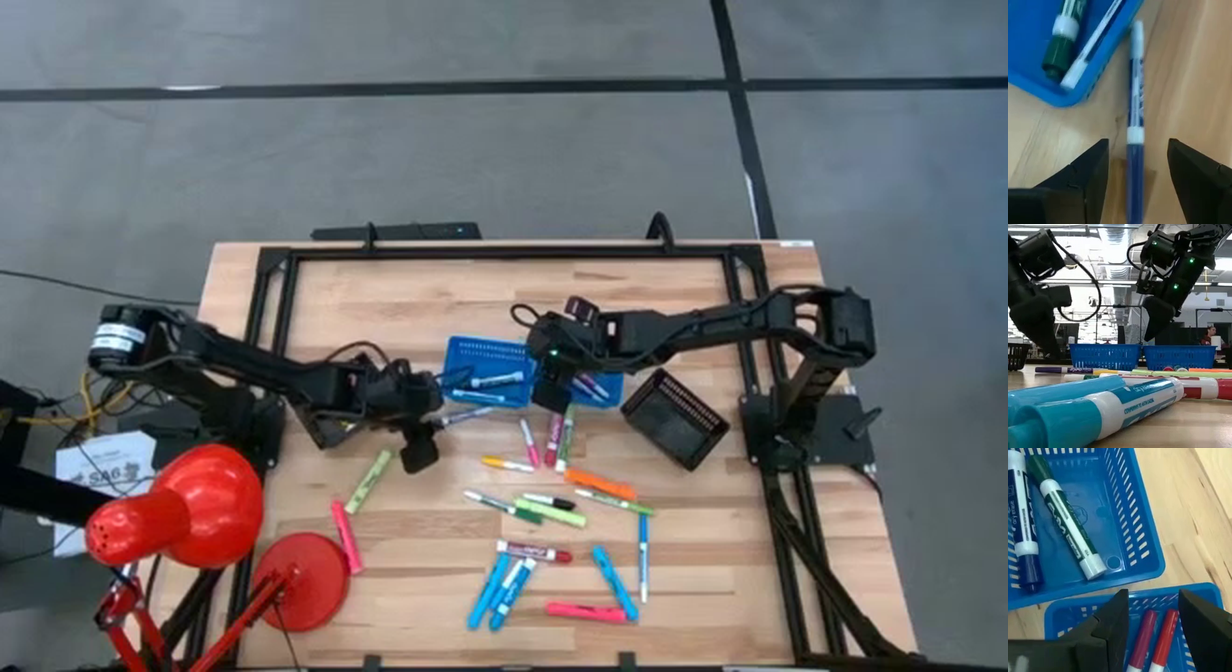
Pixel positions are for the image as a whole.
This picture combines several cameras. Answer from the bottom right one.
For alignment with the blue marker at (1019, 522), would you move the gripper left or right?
Left.

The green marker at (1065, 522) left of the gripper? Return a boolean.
True

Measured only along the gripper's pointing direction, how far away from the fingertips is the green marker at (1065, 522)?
About 0.071 metres.

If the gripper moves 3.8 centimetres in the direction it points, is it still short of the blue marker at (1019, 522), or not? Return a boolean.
True

